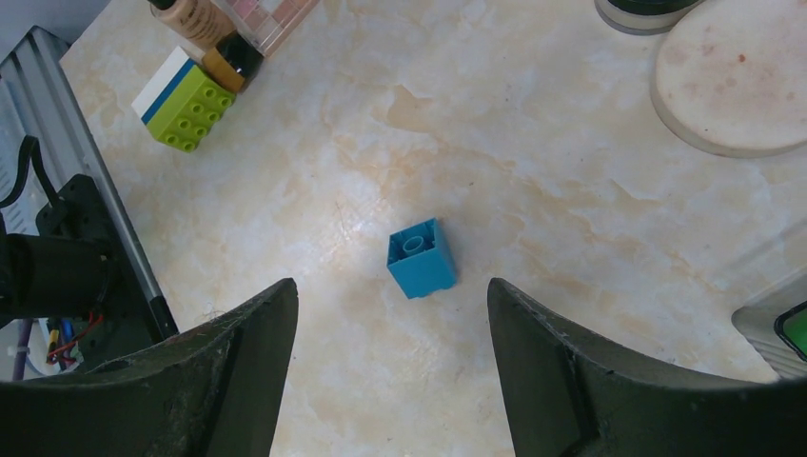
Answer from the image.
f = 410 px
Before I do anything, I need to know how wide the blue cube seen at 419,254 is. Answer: Approximately 36 millimeters.
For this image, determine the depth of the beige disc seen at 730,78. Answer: Approximately 206 millimeters.
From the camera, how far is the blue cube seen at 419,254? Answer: Approximately 229 millimeters.
